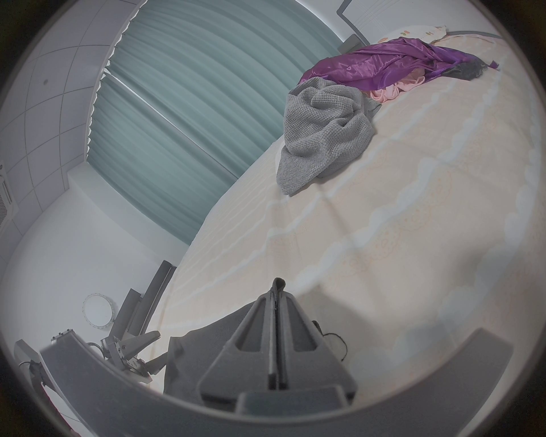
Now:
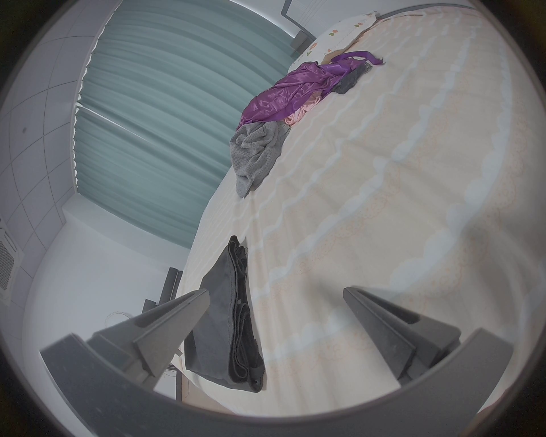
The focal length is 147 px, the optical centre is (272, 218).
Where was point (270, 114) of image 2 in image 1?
[354, 79]
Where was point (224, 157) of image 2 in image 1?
[247, 154]
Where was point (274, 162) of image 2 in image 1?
[370, 140]
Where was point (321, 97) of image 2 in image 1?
[425, 79]
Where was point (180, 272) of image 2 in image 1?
[173, 268]
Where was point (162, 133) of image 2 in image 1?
[184, 114]
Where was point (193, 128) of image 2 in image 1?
[219, 116]
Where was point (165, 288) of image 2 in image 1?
[153, 281]
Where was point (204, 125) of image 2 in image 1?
[232, 115]
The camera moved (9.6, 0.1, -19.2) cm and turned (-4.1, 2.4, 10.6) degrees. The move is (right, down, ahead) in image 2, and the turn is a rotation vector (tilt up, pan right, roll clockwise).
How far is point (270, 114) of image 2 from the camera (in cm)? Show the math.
Same point in image 1: (354, 79)
Lens distortion: too large to triangulate
Depth by eye ≈ 36.4 cm
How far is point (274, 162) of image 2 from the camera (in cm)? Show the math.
Same point in image 1: (370, 140)
Lens distortion: too large to triangulate
Depth by eye ≈ 34.6 cm
